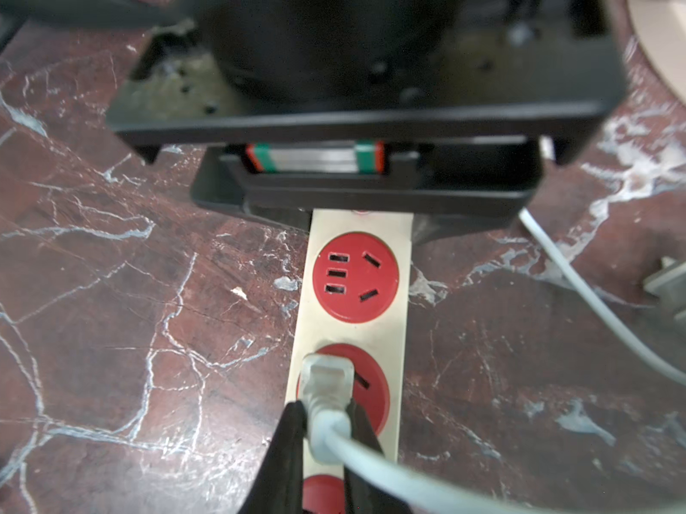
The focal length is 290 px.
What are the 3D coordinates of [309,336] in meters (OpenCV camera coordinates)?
(-0.015, 0.032, 0.123)

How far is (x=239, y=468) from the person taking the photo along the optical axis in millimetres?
140

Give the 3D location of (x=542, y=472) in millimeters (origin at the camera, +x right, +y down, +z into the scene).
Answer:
(92, 94, 143)

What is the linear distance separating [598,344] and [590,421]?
0.114 feet

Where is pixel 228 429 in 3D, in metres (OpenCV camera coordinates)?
(-0.058, 0.081, 0.143)

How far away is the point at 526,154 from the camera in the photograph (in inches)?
2.49

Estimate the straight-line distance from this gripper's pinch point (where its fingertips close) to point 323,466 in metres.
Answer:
0.026

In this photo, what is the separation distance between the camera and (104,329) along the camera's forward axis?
150 millimetres

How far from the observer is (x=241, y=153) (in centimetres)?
6.3

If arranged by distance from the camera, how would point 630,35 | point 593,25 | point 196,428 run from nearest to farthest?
point 593,25
point 196,428
point 630,35

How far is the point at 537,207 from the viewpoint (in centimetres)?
16.8

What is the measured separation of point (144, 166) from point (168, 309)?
0.085 m

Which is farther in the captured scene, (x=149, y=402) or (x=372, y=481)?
(x=149, y=402)

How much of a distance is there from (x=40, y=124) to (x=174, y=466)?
0.214m

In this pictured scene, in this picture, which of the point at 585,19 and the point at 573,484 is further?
the point at 573,484

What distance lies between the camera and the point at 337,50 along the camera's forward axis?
0.049m

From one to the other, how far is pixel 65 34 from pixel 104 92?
0.059 m

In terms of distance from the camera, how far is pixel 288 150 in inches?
2.39

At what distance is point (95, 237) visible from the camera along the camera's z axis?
160mm

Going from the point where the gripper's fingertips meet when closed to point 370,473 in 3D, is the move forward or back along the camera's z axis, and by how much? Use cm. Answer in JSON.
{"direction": "back", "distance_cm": 3.2}

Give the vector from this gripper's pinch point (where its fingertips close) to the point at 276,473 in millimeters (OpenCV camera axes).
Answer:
(-9, -5, -33)

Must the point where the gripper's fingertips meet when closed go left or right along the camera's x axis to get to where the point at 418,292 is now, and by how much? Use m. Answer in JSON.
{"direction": "right", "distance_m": 0.046}

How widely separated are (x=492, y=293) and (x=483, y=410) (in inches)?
2.16

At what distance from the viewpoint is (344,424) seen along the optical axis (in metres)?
0.078

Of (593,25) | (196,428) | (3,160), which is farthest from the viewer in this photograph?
(3,160)

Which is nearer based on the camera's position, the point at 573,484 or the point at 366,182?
the point at 366,182
